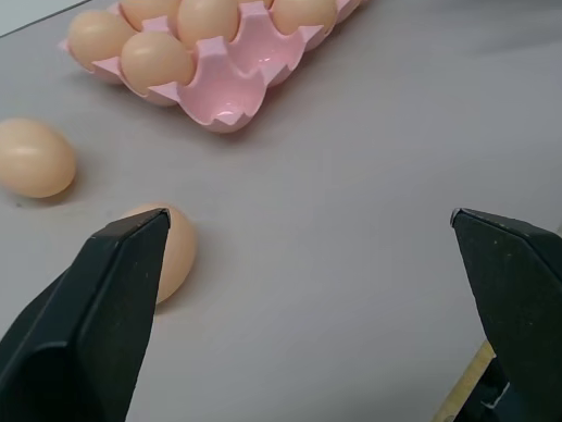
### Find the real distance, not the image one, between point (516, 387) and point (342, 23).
0.308 metres

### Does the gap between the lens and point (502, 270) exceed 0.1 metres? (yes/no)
no

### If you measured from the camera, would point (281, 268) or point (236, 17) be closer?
point (281, 268)

